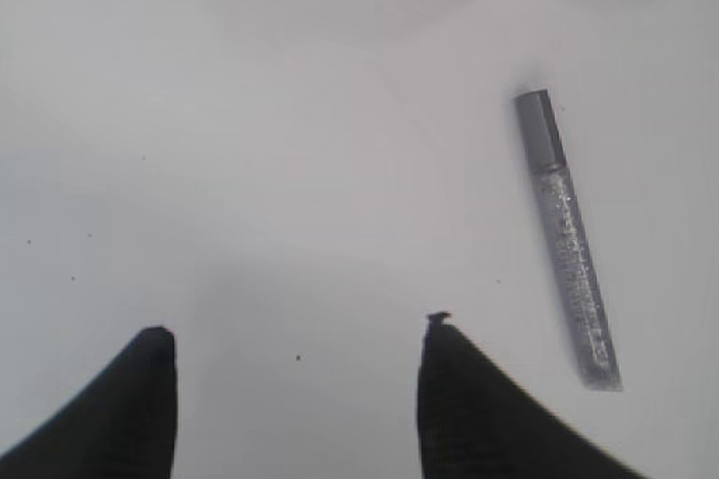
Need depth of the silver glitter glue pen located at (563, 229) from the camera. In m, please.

0.280 m, roughly.

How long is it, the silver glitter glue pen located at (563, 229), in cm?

Best guess, 12.4 cm.

